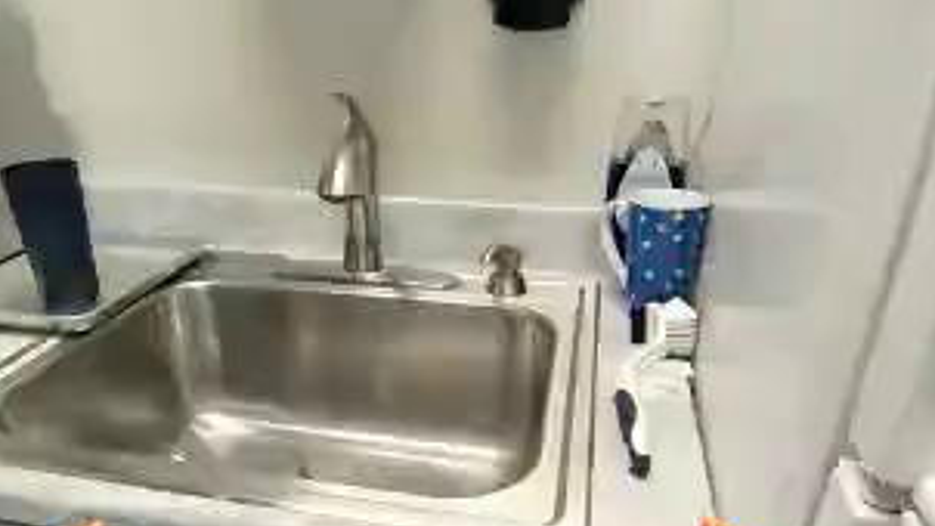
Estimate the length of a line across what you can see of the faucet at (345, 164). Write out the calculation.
Physical span ≈ 23.1 cm
Edge pixels: (342, 93), (352, 276)
Apparent span = √((352 - 342)² + (276 - 93)²) = 183 px
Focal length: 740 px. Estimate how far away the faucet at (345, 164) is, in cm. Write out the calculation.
Depth = focal length × physical span / apparent span = 740 × 23.1 / 183 = 93.4 cm
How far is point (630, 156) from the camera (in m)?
0.876
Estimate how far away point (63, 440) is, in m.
0.727
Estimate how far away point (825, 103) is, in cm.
39.0
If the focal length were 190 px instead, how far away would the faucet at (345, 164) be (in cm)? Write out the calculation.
Depth = focal length × physical span / apparent span = 190 × 23.1 / 183 = 24.0 cm
